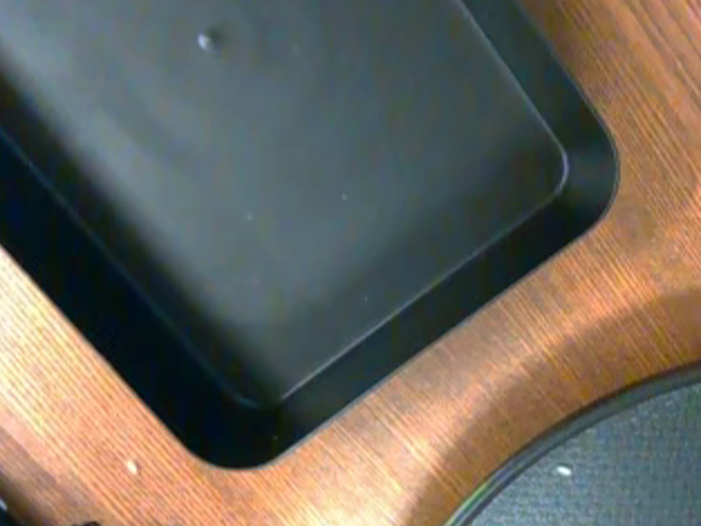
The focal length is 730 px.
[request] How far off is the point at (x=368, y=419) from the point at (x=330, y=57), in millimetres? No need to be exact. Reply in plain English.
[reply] That's roughly 148 mm.
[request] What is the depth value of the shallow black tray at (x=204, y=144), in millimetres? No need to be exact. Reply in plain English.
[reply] I'd say 298 mm.
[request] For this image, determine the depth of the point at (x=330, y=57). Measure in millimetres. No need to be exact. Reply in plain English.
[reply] 288 mm.
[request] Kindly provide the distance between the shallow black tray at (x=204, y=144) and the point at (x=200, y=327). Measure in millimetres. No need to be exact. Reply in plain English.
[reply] Roughly 73 mm in a straight line.
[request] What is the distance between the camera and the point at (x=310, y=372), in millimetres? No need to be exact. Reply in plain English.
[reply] Maybe 308 mm.
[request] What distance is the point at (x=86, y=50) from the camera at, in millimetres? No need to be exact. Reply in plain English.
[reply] I'd estimate 297 mm.
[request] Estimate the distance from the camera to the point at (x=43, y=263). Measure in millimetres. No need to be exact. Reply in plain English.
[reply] 287 mm, roughly.
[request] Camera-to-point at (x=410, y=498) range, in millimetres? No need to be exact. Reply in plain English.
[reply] Roughly 315 mm from the viewpoint.
